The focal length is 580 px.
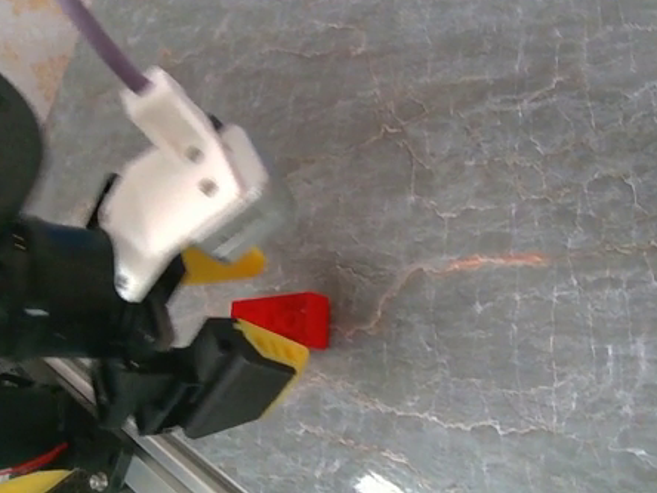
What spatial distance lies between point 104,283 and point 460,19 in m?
0.253

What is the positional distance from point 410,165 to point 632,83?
0.125 meters

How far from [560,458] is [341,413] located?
4.94 inches

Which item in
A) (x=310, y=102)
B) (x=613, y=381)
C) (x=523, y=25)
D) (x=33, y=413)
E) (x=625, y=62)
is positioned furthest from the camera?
(x=33, y=413)

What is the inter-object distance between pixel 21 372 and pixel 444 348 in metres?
0.400

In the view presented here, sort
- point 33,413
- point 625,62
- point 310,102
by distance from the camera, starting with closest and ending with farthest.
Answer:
point 625,62 < point 310,102 < point 33,413

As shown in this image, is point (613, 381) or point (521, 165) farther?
point (521, 165)

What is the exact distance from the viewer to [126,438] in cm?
43.4

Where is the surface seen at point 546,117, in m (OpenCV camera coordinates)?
(0.114, -0.067, 0.298)

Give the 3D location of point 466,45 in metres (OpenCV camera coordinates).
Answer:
(0.082, -0.118, 0.341)

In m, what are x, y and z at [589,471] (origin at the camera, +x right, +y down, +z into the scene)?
(0.116, 0.100, 0.241)

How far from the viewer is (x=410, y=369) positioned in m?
0.308

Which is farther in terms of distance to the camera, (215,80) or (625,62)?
(215,80)

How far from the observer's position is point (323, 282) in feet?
1.185

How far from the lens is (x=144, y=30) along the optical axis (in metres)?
0.571

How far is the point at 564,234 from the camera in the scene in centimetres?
27.6

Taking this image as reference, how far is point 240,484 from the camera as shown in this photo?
36.0cm

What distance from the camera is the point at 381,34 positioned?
1.263 ft

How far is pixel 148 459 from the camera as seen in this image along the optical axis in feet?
1.382

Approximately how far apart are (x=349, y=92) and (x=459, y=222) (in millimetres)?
129

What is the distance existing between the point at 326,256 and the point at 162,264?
0.149m

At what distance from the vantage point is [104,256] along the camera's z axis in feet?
0.773

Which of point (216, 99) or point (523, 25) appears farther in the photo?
point (216, 99)
